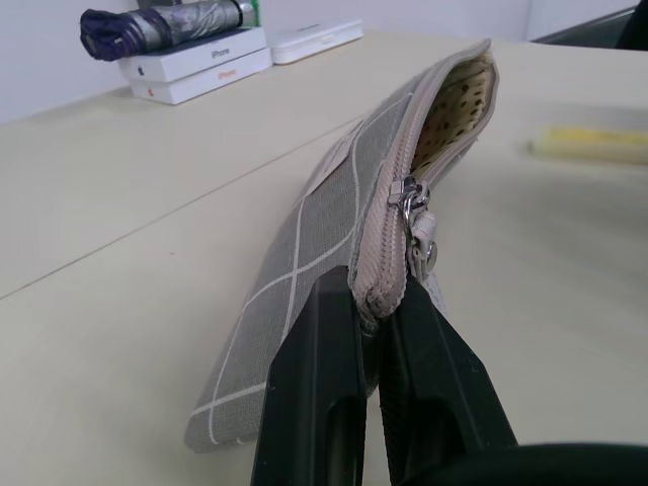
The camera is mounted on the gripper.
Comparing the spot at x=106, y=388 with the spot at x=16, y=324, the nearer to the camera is the spot at x=106, y=388.
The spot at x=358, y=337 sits 6.6cm from the camera.
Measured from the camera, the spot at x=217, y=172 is 32.3cm away.
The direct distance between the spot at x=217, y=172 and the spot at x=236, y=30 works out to 32.0cm.
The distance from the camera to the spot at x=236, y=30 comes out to 54.0cm.
